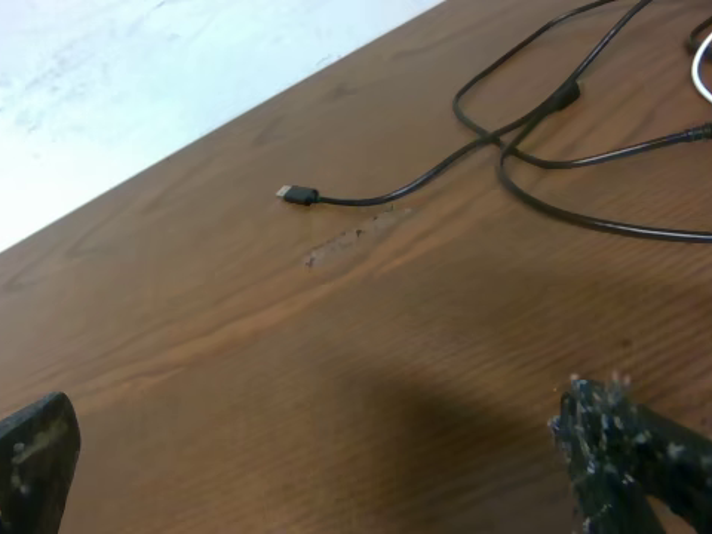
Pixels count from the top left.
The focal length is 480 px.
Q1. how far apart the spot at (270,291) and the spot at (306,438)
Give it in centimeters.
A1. 11.4 centimeters

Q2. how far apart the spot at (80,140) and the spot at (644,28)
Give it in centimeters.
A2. 54.3 centimeters

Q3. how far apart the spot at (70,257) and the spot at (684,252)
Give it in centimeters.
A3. 51.4 centimeters

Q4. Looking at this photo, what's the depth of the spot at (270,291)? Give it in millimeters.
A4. 322 millimeters

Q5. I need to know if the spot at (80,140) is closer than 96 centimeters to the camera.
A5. Yes

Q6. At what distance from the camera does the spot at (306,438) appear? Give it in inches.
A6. 9.3 inches

